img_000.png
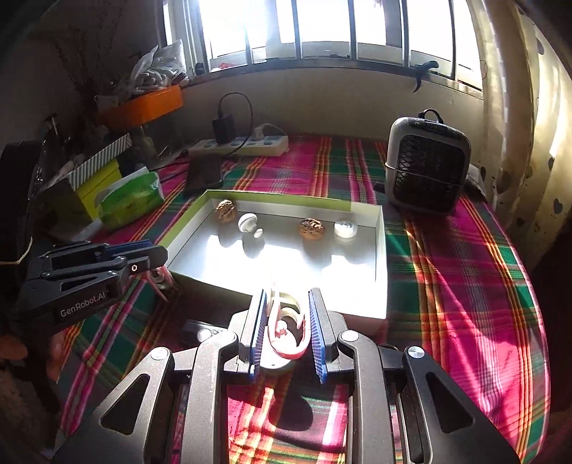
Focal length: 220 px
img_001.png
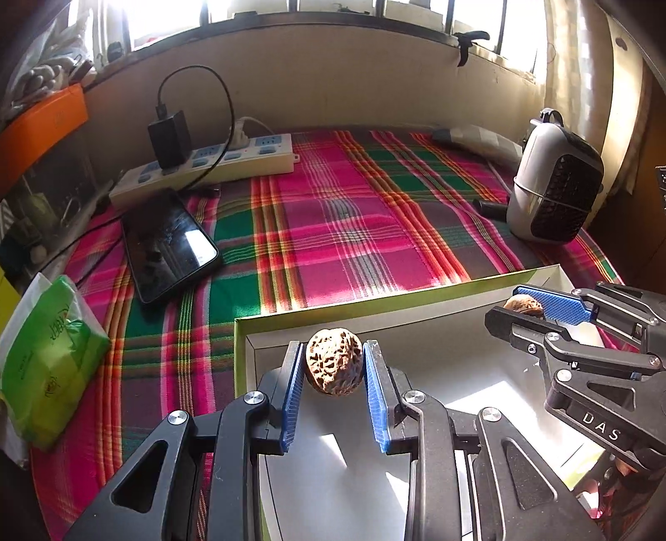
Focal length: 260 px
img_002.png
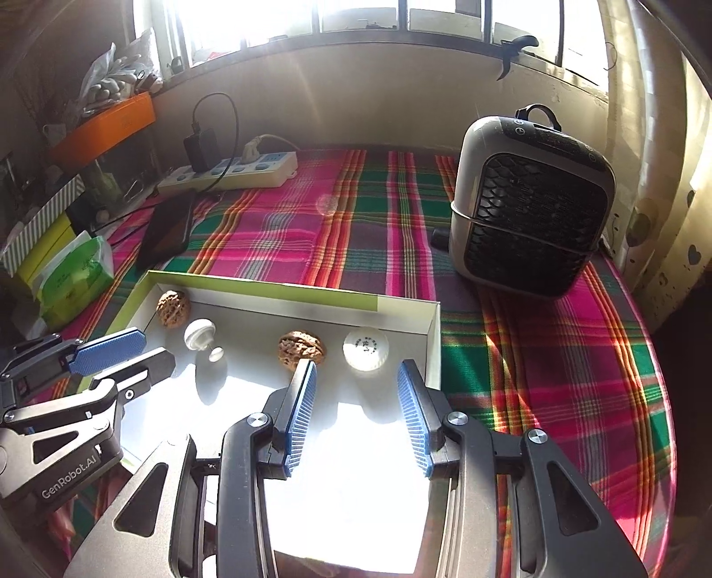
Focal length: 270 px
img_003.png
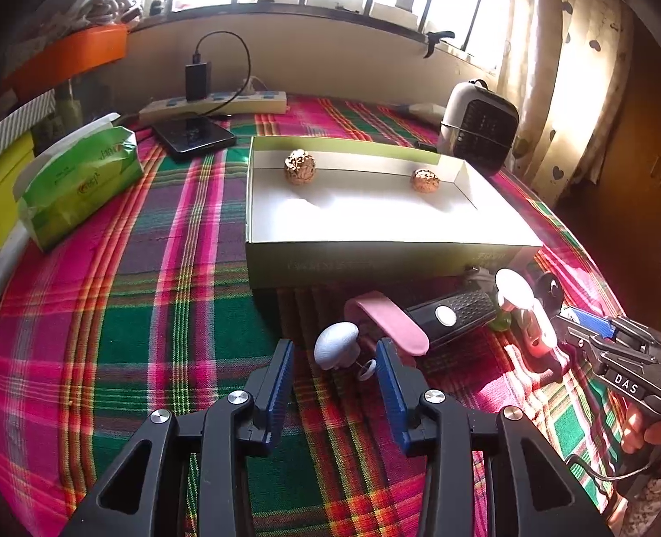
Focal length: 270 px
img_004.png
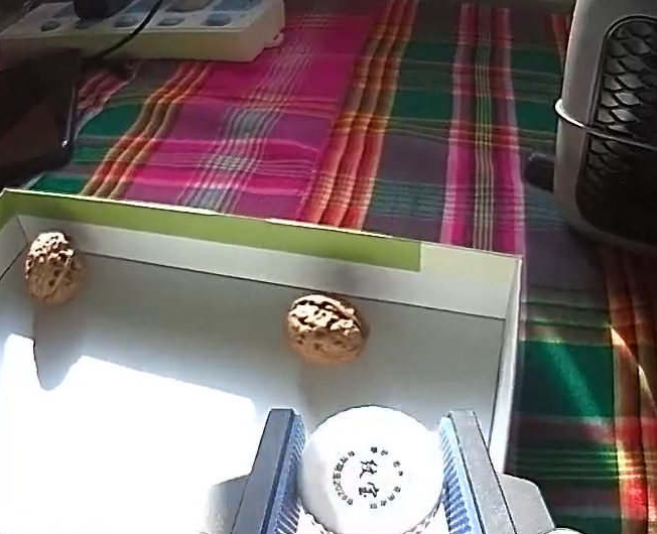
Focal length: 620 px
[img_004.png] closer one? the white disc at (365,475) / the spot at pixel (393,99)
the white disc at (365,475)
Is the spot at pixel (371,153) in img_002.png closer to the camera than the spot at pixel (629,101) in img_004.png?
no
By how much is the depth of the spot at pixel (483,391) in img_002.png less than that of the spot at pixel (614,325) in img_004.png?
8.0 cm
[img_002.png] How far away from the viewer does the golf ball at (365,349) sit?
~15.8 cm
